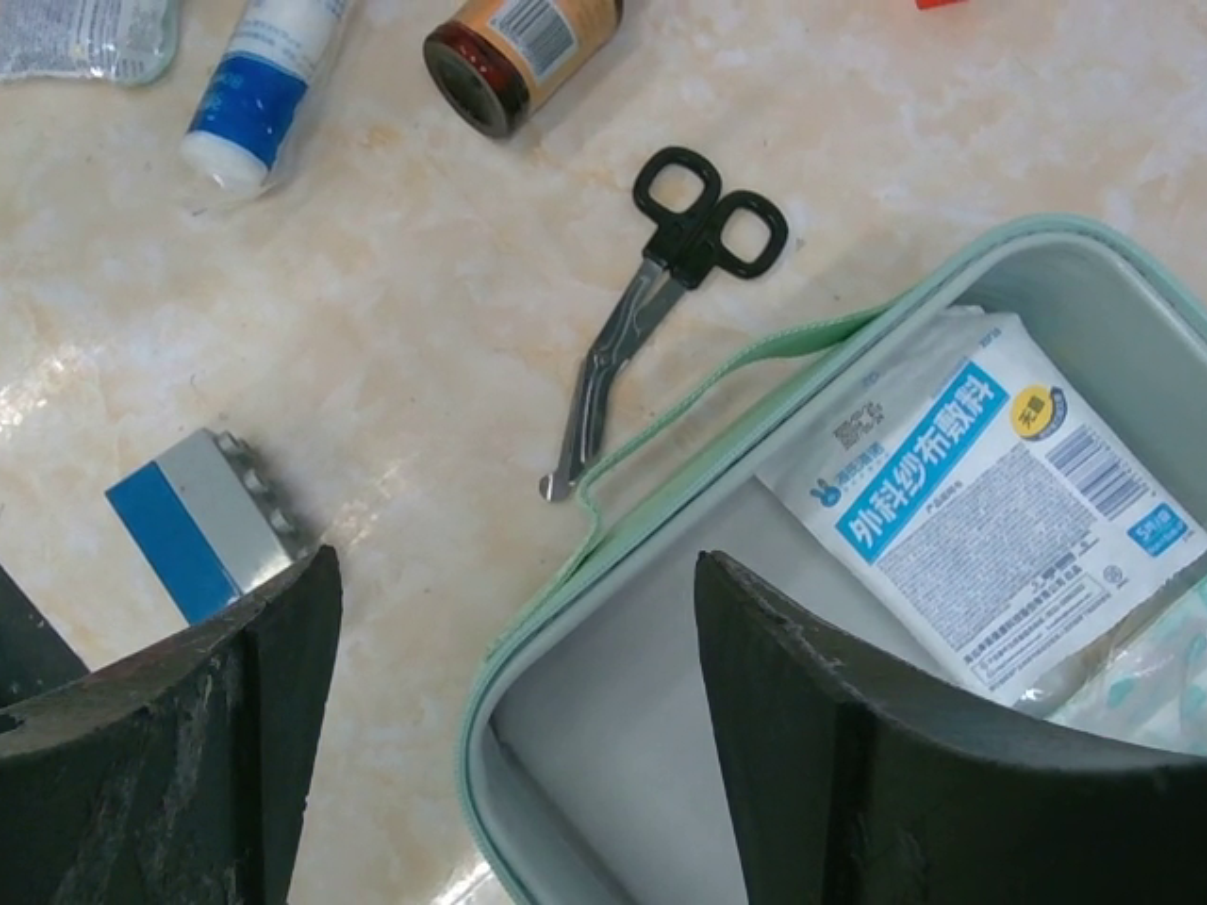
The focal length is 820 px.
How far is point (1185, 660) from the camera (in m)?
0.27
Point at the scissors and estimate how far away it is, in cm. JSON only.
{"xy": [685, 253], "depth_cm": 31.3}
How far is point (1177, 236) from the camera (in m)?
0.33
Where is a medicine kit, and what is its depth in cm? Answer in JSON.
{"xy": [1200, 462], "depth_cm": 25.9}
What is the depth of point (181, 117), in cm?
31.4
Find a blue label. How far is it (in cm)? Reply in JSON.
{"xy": [974, 400], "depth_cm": 26.5}
